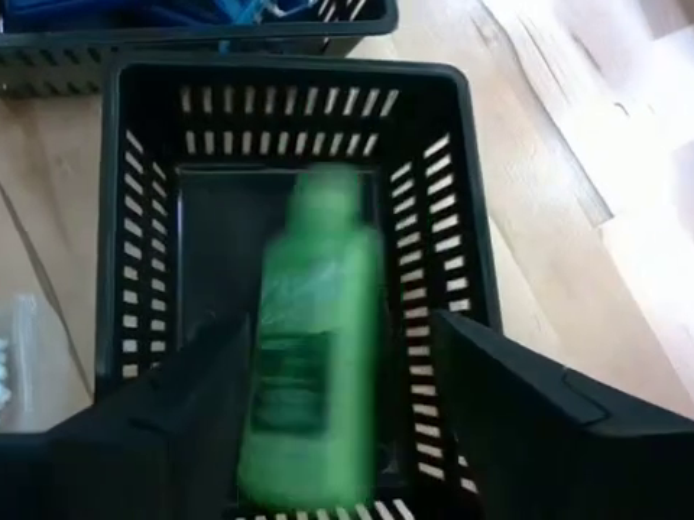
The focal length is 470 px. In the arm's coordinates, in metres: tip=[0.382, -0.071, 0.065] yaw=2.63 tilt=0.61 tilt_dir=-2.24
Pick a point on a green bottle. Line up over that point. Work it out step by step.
Green bottle: at (311, 347)
Going straight down, the gripper lands at: (330, 344)
Gap right in the picture ~ -0.005 m
Gap up in the picture ~ -0.002 m
Picture right, in the arm's axes = (cos(yaw), sin(yaw)) = (cos(2.63), sin(2.63)) = (-0.872, 0.490)
Picture up, in the arm's axes = (-sin(yaw), cos(yaw)) = (-0.490, -0.872)
Move = gap right * picture right + gap up * picture up = -0.005 * (-0.872, 0.490) + (-0.002) * (-0.490, -0.872) = (0.005, -0.001) m
Goal = tip + move = (0.382, -0.071) + (0.005, -0.001) = (0.387, -0.072) m
Length of the move = sqrt(0.005**2 + (-0.001)**2) = 0.005 m
Already lined up (within 0.02 m)? 0.005 < 0.02, so yes
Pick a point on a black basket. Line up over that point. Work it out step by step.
Black basket: at (286, 101)
Going straight down, the gripper lands at: (330, 344)
Gap right in the picture ~ -0.014 m
Gap up in the picture ~ 0.078 m
Picture right, in the arm's axes = (cos(yaw), sin(yaw)) = (cos(2.63), sin(2.63)) = (-0.872, 0.490)
Picture up, in the arm's axes = (-sin(yaw), cos(yaw)) = (-0.490, -0.872)
Move = gap right * picture right + gap up * picture up = -0.014 * (-0.872, 0.490) + 0.078 * (-0.490, -0.872) = (-0.026, -0.075) m
Goal = tip + move = (0.382, -0.071) + (-0.026, -0.075) = (0.356, -0.146) m
Length of the move = sqrt((-0.026)**2 + (-0.075)**2) = 0.079 m
Already lined up (within 0.02 m)? 0.079 >= 0.02, so no
